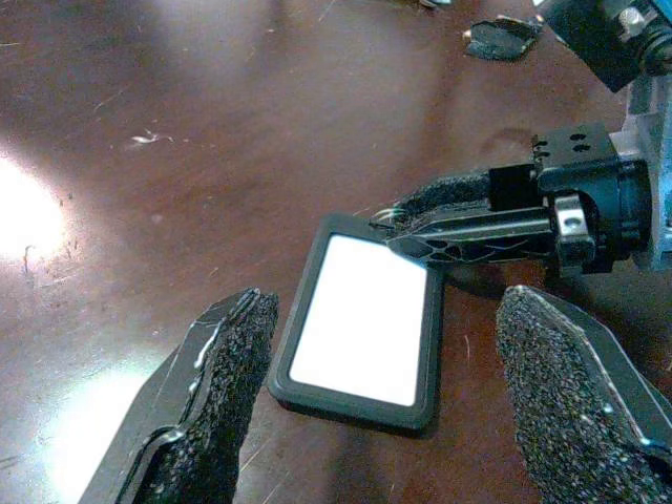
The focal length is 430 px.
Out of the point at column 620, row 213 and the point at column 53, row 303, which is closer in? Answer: The point at column 620, row 213
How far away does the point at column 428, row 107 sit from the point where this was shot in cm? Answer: Roughly 31 centimeters
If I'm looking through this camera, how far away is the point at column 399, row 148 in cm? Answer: Roughly 28 centimeters
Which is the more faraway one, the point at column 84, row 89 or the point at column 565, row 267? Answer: The point at column 84, row 89
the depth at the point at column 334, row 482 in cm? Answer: Roughly 16 centimeters
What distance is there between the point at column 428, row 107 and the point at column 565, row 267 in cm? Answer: Roughly 18 centimeters
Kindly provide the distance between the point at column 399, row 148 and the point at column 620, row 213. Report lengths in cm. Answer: Roughly 14 centimeters
